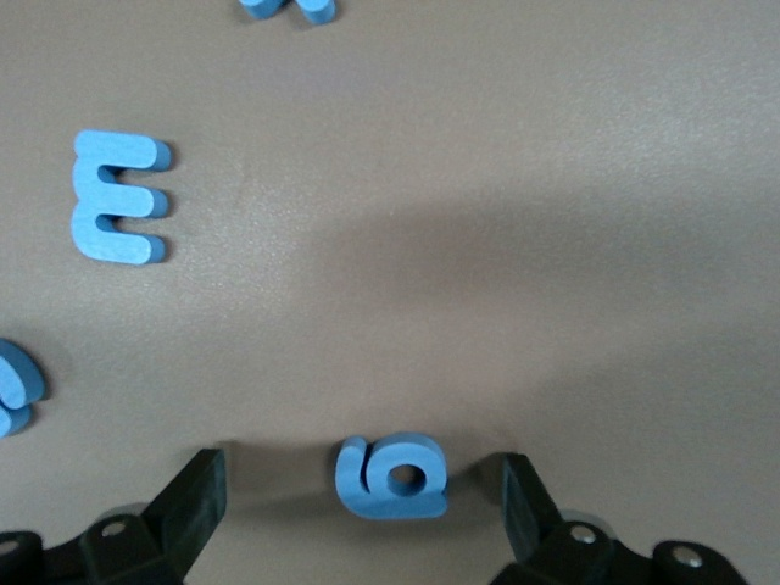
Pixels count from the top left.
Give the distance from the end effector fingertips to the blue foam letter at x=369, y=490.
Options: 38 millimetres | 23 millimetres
23 millimetres
